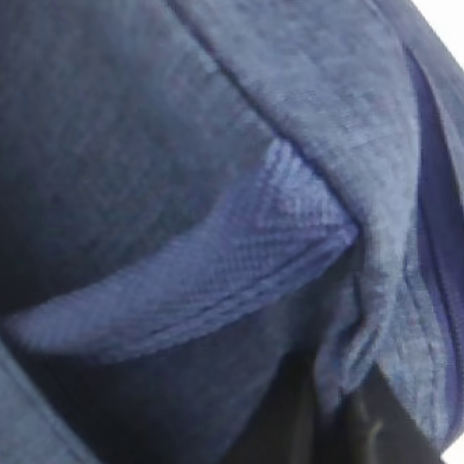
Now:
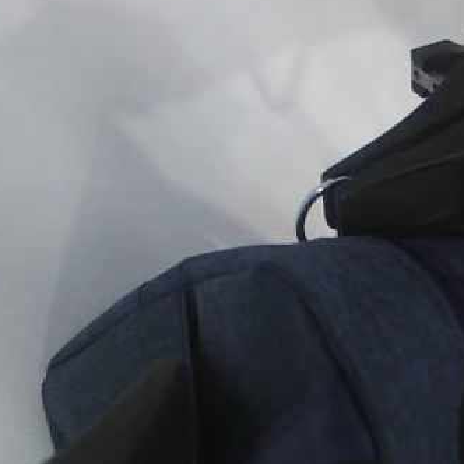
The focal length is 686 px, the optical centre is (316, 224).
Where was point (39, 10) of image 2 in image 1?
out of view
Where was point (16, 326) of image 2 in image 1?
out of view
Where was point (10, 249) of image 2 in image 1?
out of view
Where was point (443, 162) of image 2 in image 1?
out of view
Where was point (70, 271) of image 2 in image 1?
out of view
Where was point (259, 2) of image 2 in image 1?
out of view
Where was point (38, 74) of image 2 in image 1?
out of view
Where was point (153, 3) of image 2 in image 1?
out of view
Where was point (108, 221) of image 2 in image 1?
out of view
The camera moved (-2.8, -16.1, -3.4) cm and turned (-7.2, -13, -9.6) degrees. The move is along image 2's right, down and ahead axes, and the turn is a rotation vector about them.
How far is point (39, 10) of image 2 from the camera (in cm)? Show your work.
In image 1: out of view, so can't triangulate
Depth by eye ≈ 36.5 cm
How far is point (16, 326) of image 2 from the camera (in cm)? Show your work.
In image 1: out of view, so can't triangulate
Depth by eye ≈ 30.7 cm
